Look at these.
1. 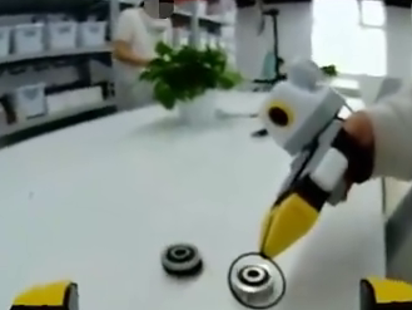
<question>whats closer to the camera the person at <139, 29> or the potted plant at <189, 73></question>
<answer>It looks like the potted plant is nearer.</answer>
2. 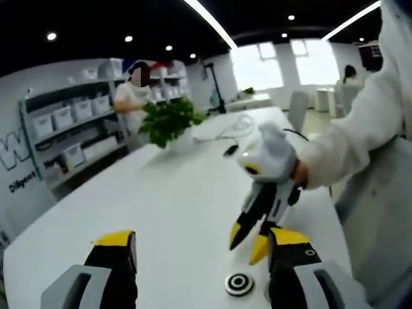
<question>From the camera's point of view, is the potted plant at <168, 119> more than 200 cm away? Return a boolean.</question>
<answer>False</answer>
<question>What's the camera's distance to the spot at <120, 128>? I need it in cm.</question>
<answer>About 274.2 cm from the camera.</answer>
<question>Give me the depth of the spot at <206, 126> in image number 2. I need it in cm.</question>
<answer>It's 142.3 cm away.</answer>
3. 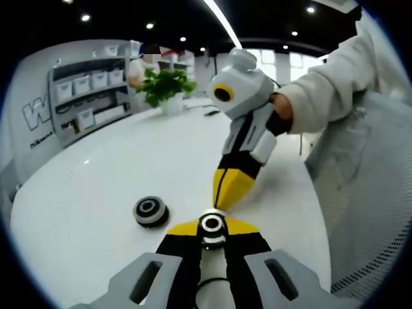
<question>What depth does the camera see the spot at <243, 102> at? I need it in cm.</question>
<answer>About 15.2 cm.</answer>
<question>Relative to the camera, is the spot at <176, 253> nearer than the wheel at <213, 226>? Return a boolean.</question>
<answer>True</answer>
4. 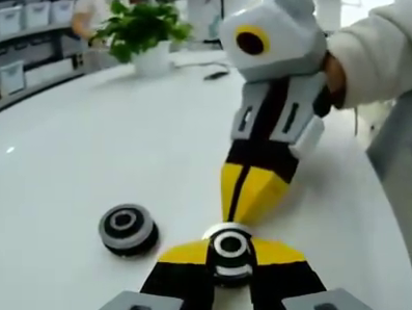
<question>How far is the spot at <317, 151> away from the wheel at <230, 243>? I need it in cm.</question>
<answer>17.9 cm</answer>
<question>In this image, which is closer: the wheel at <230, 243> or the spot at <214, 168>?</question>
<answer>The nearer one is the wheel at <230, 243>.</answer>
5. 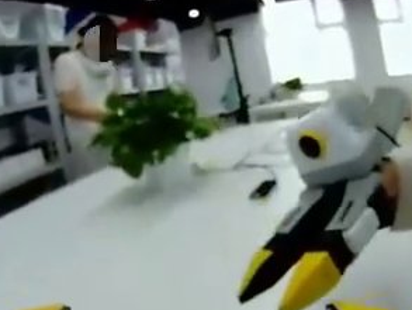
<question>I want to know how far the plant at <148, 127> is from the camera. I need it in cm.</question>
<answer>Roughly 76.5 cm.</answer>
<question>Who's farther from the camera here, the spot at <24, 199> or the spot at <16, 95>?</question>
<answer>Looks like the spot at <24, 199>.</answer>
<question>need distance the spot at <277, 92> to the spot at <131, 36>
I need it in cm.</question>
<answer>I get 218.9 cm.</answer>
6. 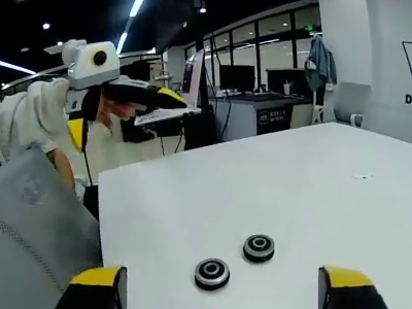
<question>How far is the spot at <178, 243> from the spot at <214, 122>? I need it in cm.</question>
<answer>Approximately 254.7 cm.</answer>
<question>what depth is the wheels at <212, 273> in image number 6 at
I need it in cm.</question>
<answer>Depth: 22.9 cm.</answer>
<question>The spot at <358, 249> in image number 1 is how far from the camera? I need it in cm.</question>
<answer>I'd estimate 26.8 cm.</answer>
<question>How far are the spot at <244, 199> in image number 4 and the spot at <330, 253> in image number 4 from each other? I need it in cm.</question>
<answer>roughly 7.5 cm</answer>
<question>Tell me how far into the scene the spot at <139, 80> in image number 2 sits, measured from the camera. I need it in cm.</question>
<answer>I'd say 138.7 cm.</answer>
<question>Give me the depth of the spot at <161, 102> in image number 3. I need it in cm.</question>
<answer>The depth is 71.8 cm.</answer>
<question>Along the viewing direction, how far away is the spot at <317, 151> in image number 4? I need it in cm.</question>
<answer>24.7 cm from the camera.</answer>
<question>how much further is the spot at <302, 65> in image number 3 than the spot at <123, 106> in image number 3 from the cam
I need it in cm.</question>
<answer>Roughly 110.5 cm farther from the camera.</answer>
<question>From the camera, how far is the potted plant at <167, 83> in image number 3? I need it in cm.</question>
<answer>I'd say 64.0 cm.</answer>
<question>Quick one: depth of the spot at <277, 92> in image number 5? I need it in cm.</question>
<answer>The spot at <277, 92> in image number 5 sits about 423.6 cm away.</answer>
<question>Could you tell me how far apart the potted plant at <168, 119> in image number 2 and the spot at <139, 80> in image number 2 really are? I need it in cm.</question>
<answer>I get 98.1 cm.</answer>
